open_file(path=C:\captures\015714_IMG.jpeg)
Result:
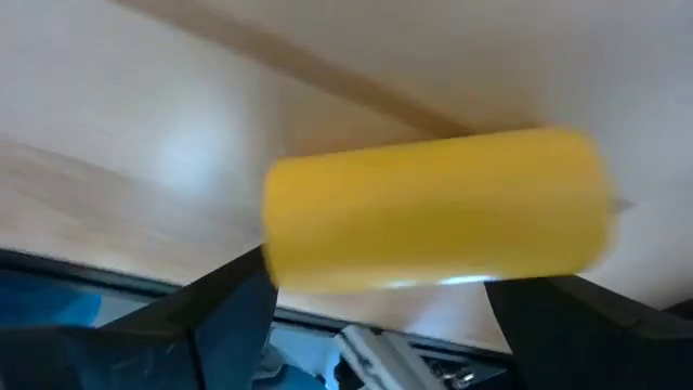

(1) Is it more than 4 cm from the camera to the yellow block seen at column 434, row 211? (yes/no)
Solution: Yes.
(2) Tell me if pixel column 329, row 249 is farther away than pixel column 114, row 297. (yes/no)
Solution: No.
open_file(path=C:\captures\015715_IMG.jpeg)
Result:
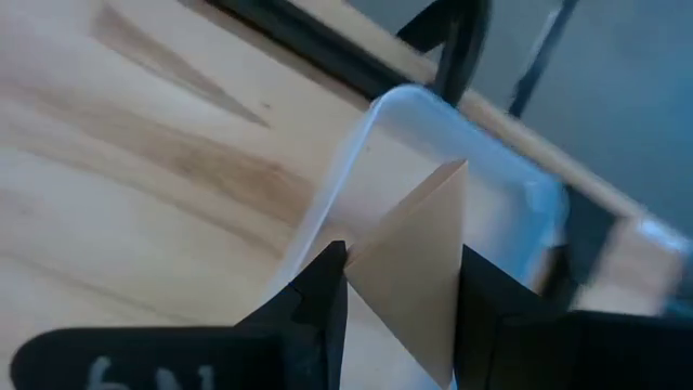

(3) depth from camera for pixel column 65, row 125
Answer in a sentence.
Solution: Its depth is about 19.1 cm.
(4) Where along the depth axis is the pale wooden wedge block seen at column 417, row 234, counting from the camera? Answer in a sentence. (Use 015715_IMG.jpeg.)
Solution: I'd estimate 7.9 cm.
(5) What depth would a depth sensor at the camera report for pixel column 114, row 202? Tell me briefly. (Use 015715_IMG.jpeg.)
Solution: Depth: 20.0 cm.
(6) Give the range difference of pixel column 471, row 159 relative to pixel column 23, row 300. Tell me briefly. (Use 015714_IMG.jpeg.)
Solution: Approximately -5.3 cm.
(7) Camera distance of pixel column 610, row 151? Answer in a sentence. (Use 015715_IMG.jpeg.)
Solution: I'd say 124.7 cm.
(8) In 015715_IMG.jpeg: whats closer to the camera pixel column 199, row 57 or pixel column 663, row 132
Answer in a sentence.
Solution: Pixel column 199, row 57 is nearer.
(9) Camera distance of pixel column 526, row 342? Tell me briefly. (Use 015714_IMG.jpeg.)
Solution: Roughly 8.4 cm.
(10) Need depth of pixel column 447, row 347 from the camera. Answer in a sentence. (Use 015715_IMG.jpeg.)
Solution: The camera is 8.1 cm from pixel column 447, row 347.
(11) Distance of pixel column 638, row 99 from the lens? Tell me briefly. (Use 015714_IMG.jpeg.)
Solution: About 7.9 cm from the camera.
